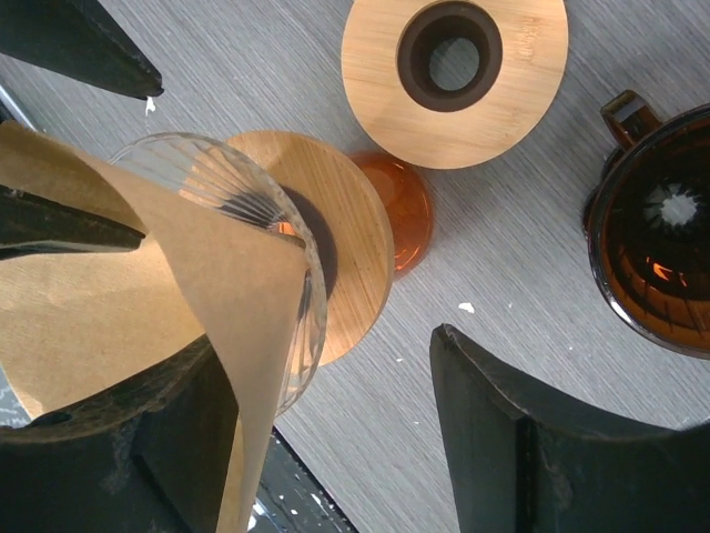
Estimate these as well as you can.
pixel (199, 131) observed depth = 14 in
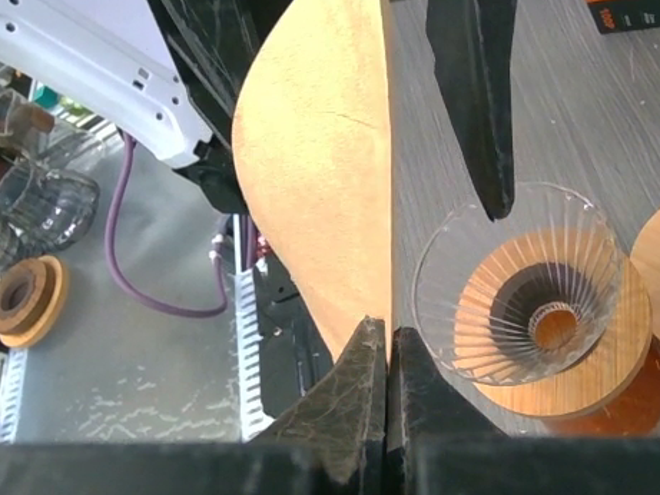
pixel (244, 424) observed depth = 22 in
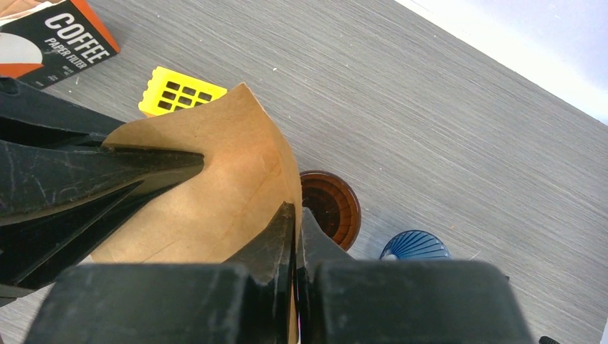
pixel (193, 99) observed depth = 16 in
